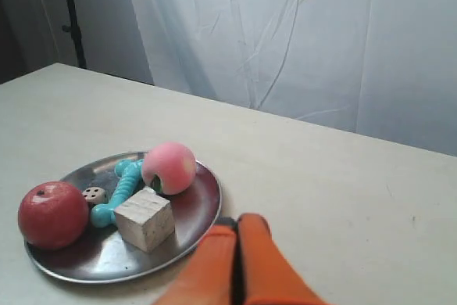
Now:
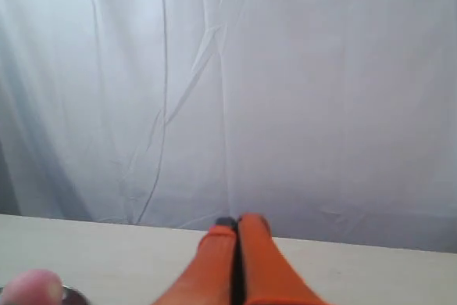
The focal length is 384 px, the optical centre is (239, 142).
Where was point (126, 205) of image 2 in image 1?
[249, 87]
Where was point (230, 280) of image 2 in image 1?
on the gripper
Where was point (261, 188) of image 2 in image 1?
[401, 87]
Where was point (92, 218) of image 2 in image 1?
[216, 96]
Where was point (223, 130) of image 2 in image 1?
[368, 15]
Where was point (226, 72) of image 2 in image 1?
out of view
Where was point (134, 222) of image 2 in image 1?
[256, 106]
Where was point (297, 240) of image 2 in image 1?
[438, 152]
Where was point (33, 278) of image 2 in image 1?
[171, 150]
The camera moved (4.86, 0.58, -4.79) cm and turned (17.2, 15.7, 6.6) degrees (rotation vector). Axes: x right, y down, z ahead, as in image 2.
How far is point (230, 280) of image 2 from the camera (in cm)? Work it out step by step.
Match in image 1: it moves with the camera, so can't triangulate
Depth ≈ 8.2 cm
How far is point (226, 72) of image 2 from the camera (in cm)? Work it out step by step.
Match in image 1: out of view, so can't triangulate
Depth ≈ 81.5 cm
